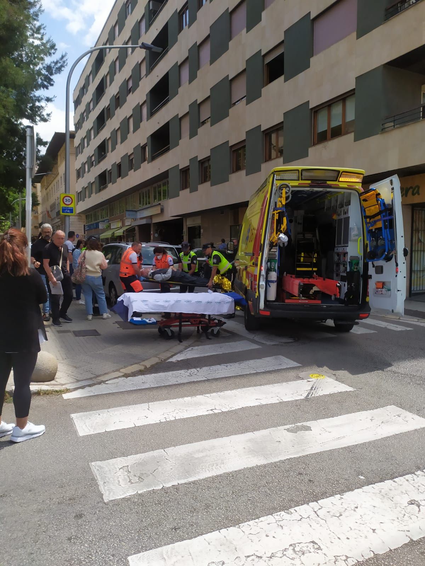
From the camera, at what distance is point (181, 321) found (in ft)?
24.2

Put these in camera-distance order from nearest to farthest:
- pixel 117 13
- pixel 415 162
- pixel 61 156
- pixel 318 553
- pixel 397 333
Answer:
1. pixel 318 553
2. pixel 397 333
3. pixel 415 162
4. pixel 117 13
5. pixel 61 156

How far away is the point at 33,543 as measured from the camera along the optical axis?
2406 millimetres

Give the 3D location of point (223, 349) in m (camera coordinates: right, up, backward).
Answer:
(0.18, -1.09, -6.88)

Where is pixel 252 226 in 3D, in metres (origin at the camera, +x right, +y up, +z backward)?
(0.77, 1.08, -8.09)

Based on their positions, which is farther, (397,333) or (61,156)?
(61,156)

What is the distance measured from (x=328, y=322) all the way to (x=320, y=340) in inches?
72.0

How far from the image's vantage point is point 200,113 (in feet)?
78.5

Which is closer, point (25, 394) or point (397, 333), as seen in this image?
point (25, 394)

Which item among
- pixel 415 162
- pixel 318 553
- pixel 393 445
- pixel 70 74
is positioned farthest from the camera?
pixel 70 74

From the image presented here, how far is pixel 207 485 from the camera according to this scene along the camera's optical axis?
300 centimetres

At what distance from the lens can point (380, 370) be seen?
18.9ft

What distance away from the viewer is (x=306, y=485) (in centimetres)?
301

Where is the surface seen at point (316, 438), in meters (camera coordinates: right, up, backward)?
(0.92, -1.38, -3.75)

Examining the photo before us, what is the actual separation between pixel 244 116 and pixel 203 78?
5.39m

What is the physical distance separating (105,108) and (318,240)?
38.4 m

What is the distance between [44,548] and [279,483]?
1.58 metres

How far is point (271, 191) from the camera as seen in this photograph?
22.0ft

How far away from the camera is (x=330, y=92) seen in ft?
47.1

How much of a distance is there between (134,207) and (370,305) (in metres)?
32.2

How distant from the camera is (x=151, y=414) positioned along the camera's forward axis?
4.30 meters

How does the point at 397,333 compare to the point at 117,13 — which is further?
the point at 117,13

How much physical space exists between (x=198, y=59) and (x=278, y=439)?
24492mm
